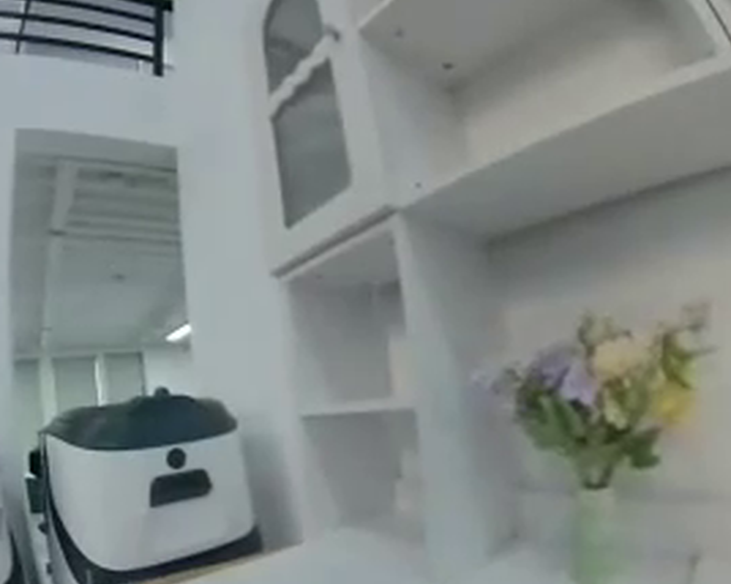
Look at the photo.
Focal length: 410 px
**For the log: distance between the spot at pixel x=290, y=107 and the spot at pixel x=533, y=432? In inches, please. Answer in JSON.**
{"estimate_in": 26.0}

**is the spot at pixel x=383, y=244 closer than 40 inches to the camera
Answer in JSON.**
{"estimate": true}

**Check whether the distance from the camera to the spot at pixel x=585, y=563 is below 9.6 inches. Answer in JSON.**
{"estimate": false}

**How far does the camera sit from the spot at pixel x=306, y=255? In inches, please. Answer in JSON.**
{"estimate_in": 27.1}

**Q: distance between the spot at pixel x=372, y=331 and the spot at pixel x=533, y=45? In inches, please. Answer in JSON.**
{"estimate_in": 23.9}

